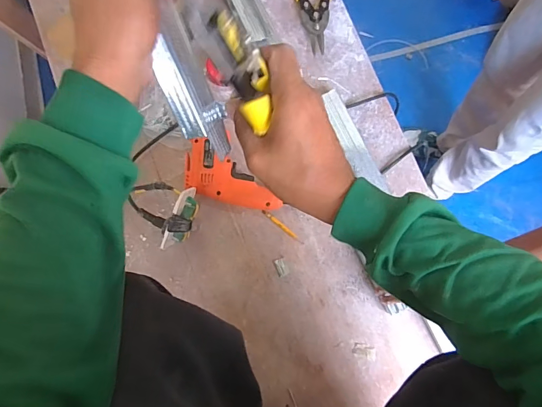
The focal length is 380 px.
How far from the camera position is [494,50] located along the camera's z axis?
973mm

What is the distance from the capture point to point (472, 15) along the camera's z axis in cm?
147.9

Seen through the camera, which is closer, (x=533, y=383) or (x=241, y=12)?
(x=533, y=383)

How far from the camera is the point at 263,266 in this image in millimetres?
710

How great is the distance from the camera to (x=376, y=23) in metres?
1.57

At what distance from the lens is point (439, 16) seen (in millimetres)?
1505

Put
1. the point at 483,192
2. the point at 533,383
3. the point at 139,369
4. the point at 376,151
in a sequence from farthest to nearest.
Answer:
the point at 483,192 → the point at 376,151 → the point at 139,369 → the point at 533,383

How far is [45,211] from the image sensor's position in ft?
0.82

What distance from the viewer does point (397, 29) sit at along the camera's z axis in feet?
5.09

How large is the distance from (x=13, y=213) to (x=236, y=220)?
0.49 meters

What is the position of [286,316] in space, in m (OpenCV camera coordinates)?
(0.030, 0.207, 0.687)

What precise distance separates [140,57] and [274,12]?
0.61 meters

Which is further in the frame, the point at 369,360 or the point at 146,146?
the point at 146,146

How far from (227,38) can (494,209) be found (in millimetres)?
1465

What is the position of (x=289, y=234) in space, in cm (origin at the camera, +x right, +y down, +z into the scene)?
(3.6, 6.1, 71.6)

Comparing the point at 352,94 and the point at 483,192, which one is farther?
the point at 483,192

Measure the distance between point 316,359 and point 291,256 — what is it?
190 millimetres

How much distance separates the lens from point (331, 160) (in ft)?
1.07

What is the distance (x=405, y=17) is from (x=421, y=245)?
1.51 meters

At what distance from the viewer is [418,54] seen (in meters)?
1.54

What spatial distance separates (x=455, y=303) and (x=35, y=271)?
11.71 inches

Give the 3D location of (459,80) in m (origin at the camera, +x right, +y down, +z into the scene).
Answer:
(0.771, -0.498, 1.578)

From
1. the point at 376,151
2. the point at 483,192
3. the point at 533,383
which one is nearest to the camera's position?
the point at 533,383
